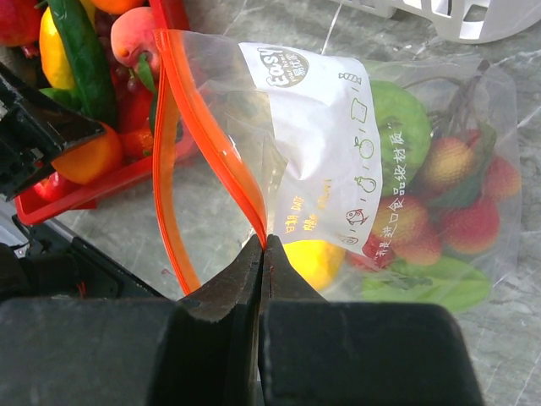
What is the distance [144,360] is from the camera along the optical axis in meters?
0.030

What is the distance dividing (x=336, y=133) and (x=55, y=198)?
39.4cm

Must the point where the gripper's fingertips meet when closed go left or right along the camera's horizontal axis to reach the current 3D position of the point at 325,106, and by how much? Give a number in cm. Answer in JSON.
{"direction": "right", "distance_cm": 3.0}

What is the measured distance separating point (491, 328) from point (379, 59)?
0.264 meters

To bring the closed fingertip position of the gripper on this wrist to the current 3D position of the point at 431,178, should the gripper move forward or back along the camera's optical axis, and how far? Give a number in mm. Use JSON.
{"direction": "forward", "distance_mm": 123}

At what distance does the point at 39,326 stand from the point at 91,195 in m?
0.384

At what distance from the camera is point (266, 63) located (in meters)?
0.165

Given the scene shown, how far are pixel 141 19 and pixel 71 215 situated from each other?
313 millimetres

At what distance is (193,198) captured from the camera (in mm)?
407

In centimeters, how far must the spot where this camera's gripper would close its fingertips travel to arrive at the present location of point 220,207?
25.1

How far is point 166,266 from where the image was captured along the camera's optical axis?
428 mm

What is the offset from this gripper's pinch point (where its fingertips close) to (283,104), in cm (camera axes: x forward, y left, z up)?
(1.3, -0.9, 6.6)

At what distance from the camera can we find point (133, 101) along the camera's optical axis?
43.3 centimetres

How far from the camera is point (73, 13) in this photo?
347 mm

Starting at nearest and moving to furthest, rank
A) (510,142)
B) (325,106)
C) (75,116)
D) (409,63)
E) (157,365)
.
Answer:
1. (157,365)
2. (325,106)
3. (510,142)
4. (409,63)
5. (75,116)

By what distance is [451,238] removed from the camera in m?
0.281

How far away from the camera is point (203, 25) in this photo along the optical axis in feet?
1.290

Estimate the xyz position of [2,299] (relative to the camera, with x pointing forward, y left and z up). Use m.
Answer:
(0.369, 0.308, -0.111)

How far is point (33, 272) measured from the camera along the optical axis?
42.0 cm

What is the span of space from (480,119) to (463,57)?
5.8cm

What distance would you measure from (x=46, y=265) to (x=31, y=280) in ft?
0.094

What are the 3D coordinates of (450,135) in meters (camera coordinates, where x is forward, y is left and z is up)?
(0.283, -0.148, 0.056)

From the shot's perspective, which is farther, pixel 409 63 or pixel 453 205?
pixel 409 63

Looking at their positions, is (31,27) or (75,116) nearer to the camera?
(75,116)

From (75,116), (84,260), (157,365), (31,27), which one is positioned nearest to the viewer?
(157,365)

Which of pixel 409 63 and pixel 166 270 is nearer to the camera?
pixel 409 63

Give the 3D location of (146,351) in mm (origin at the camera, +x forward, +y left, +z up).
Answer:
(31, 12, -14)
